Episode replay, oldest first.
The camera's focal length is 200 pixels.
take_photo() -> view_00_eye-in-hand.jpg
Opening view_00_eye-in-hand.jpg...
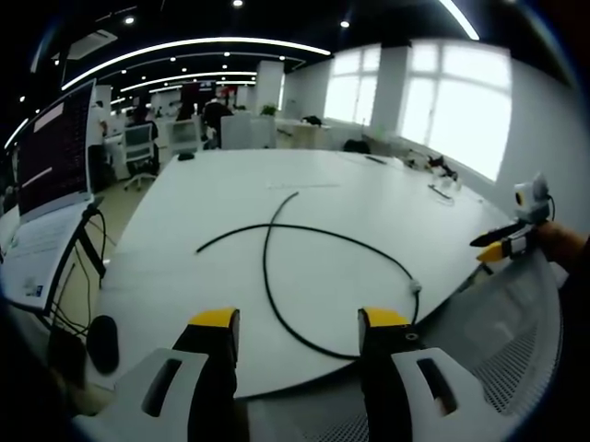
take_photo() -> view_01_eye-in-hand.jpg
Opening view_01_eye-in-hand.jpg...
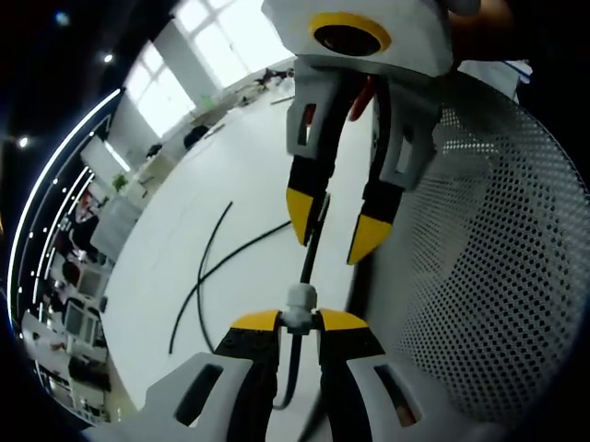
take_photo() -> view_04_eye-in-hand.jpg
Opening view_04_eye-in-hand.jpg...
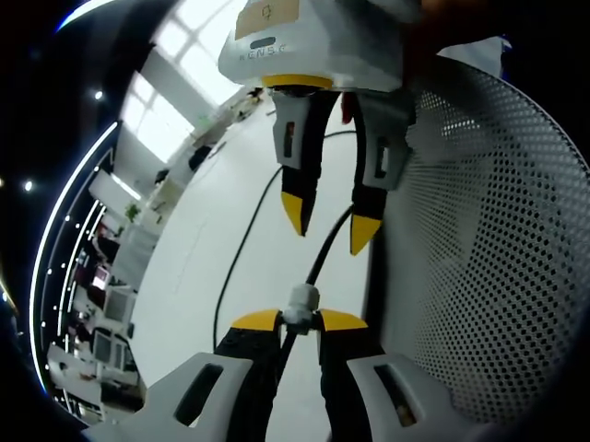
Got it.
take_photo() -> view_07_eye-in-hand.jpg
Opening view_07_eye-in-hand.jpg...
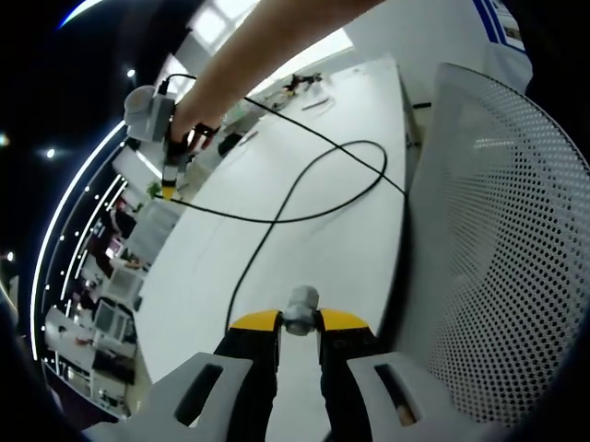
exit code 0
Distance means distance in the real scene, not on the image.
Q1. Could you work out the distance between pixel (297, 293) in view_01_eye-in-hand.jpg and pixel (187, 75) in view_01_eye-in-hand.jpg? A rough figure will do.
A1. around 326 centimetres

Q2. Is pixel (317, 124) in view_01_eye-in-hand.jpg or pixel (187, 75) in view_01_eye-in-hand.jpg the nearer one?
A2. pixel (317, 124) in view_01_eye-in-hand.jpg

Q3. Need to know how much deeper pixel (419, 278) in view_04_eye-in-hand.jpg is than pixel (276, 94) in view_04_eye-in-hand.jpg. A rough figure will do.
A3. around 10 centimetres

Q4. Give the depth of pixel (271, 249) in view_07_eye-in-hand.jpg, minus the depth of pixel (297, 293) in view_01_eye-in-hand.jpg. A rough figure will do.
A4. 30 centimetres

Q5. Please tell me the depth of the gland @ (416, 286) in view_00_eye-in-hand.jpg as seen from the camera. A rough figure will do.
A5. around 33 centimetres

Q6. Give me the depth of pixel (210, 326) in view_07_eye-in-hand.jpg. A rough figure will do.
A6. around 37 centimetres

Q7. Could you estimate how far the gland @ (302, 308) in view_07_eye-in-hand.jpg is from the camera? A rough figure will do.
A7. around 11 centimetres

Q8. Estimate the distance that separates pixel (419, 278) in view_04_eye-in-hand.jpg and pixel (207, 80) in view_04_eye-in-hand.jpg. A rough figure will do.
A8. around 291 centimetres

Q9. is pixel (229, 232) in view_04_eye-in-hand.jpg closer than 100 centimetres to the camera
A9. yes

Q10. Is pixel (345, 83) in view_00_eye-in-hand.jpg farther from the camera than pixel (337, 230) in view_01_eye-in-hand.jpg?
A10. yes

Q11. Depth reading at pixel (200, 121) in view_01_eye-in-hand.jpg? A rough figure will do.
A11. around 242 centimetres

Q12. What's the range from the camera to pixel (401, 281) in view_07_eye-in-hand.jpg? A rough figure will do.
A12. around 24 centimetres

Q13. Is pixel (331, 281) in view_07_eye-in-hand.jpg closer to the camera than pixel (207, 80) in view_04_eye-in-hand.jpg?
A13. yes

